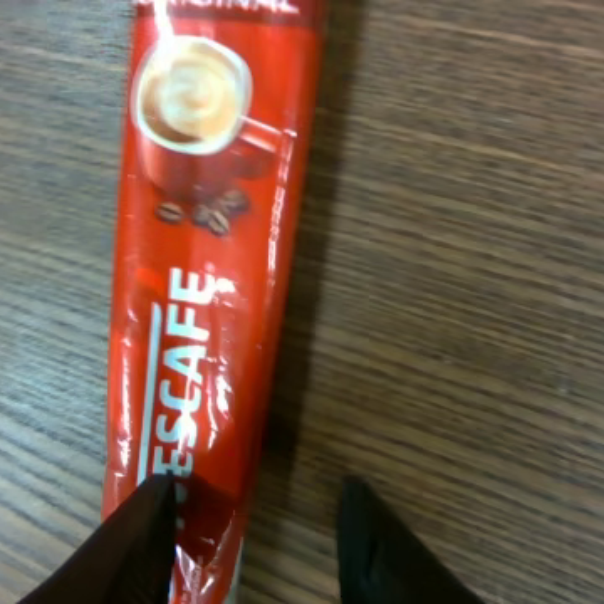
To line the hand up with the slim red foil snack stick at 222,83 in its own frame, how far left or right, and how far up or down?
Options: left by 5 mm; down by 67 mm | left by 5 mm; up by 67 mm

left by 5 mm; up by 67 mm

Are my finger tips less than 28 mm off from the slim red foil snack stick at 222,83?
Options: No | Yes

No

